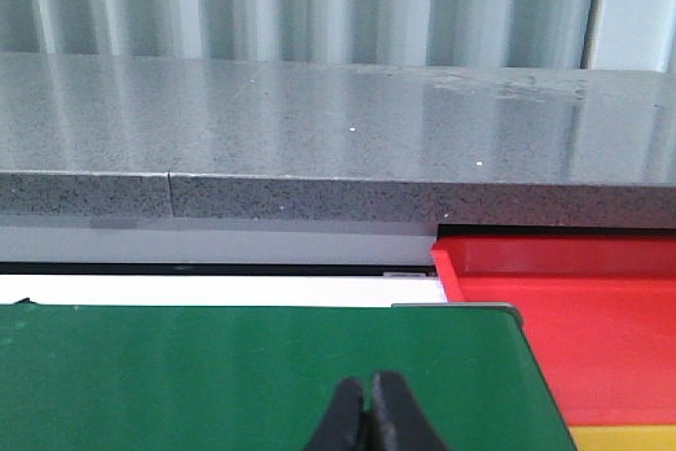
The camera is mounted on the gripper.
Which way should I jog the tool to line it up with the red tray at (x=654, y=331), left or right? right
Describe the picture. A dark gripper points toward a flat green surface beside a red tray-like object, with a speckled grey stone ledge and a ridged pale backdrop behind them.
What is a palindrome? A palindrome is a word or phrase that reads the same forwards and backwards.
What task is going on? No clear task is visible
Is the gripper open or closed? Closed, or nearly so
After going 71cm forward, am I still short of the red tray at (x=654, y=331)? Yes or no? no
